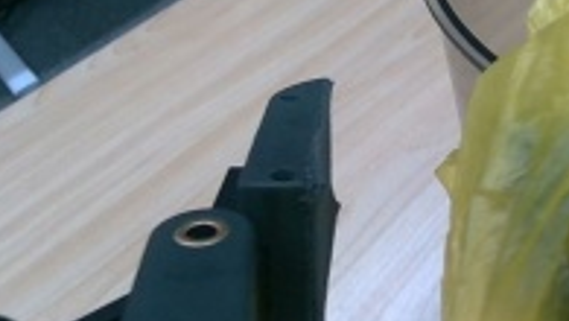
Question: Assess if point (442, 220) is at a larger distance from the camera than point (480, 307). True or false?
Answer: True

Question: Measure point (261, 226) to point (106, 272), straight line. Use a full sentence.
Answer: Between point (261, 226) and point (106, 272), the distance is 246 millimetres.

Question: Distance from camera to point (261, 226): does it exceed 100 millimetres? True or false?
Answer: False

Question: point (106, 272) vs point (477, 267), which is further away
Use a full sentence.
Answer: Between point (106, 272) and point (477, 267), the object deeper in the scene is point (106, 272).

